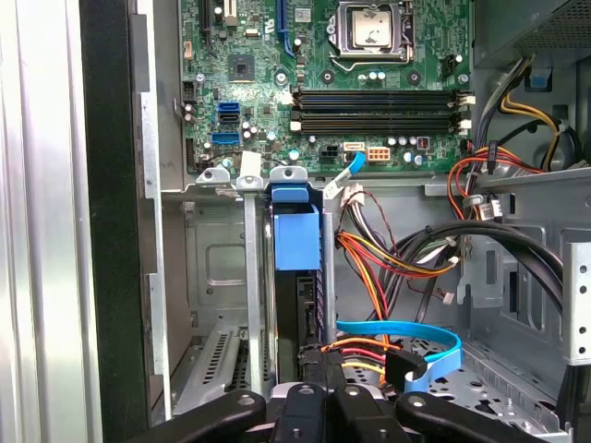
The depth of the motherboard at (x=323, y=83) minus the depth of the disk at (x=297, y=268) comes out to 14.0 cm.
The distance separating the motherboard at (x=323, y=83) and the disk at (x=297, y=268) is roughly 20.1 cm.
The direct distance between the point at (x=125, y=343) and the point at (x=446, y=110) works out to 30.1 cm.
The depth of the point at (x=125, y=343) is 15.1 cm.
